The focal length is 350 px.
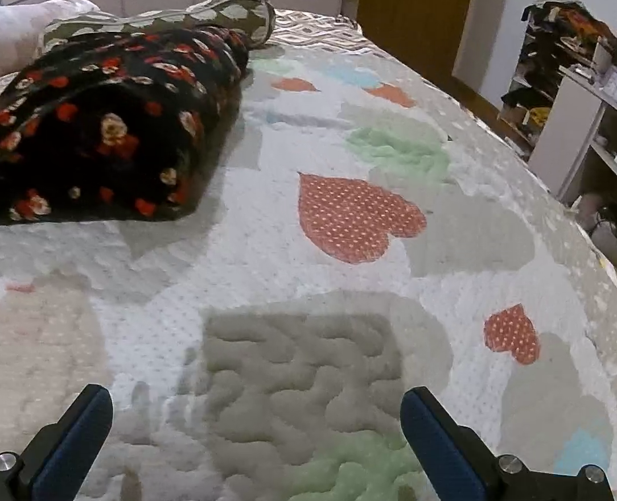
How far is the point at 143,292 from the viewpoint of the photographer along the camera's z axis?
162 mm

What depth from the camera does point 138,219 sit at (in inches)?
7.85

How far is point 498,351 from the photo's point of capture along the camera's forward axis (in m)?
0.17

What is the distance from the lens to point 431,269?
0.21 m

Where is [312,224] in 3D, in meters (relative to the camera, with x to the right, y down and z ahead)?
(0.003, -0.016, 0.220)

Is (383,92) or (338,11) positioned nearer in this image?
(383,92)

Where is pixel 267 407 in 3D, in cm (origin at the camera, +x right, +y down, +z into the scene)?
(-1.6, 6.5, 13.3)

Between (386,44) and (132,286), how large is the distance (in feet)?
9.85

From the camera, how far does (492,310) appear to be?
19.2 cm

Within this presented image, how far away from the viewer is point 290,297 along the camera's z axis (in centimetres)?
17.6

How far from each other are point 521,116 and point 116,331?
2.51m

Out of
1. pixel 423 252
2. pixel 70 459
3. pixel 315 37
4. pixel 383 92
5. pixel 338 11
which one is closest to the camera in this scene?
pixel 70 459

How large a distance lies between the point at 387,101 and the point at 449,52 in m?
2.95

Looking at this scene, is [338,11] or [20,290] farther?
[338,11]

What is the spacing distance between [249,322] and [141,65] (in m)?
0.19

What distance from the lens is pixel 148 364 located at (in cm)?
13.5

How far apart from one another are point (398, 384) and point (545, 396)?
0.319 feet

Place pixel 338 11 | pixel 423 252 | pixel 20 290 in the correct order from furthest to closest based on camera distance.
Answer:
pixel 338 11 > pixel 423 252 > pixel 20 290

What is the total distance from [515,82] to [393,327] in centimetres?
235.7

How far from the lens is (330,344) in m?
0.16

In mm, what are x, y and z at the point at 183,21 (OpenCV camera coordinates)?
(-189, -393, 468)

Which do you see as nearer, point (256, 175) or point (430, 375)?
point (430, 375)

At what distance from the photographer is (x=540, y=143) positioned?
4.548 feet
